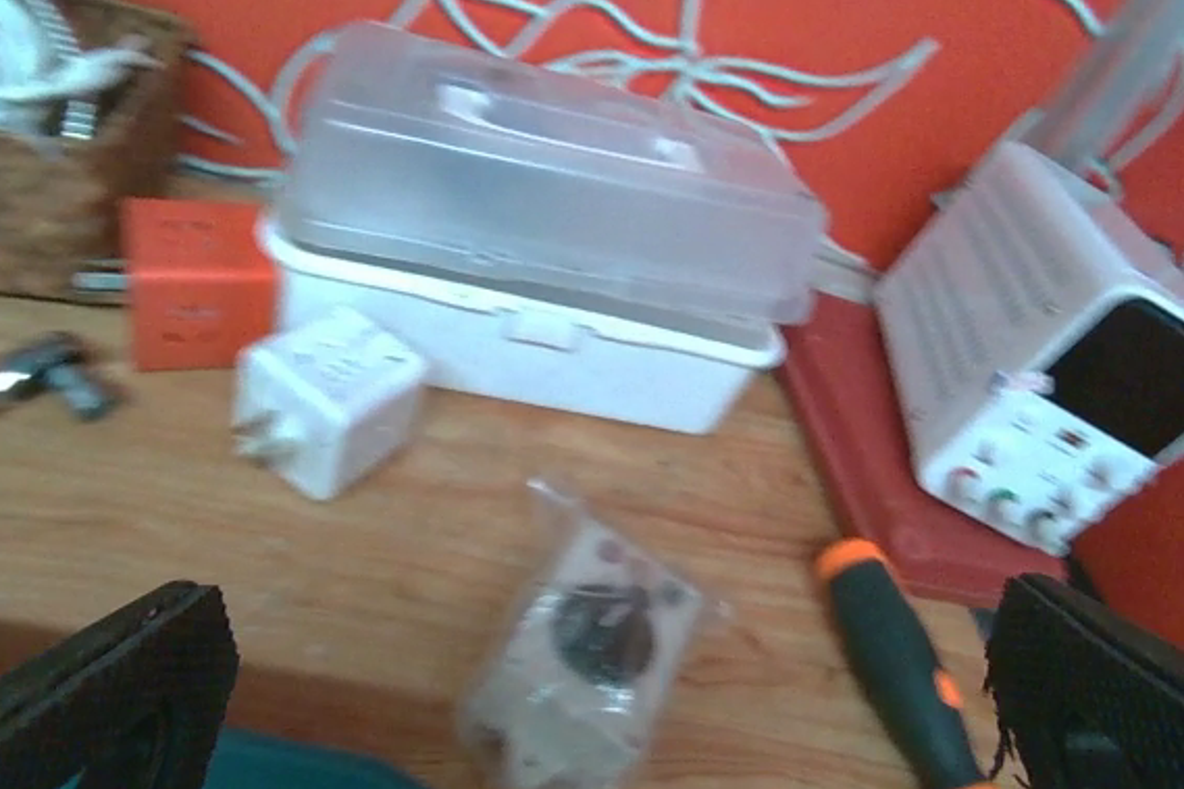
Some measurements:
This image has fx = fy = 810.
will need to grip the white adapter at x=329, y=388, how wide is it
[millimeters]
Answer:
roughly 79 millimeters
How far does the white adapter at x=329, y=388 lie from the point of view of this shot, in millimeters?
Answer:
roughly 324 millimeters
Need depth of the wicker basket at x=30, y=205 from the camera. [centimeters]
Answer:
roughly 33.5 centimeters
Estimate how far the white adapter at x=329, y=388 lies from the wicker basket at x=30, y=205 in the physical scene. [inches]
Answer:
roughly 6.0 inches
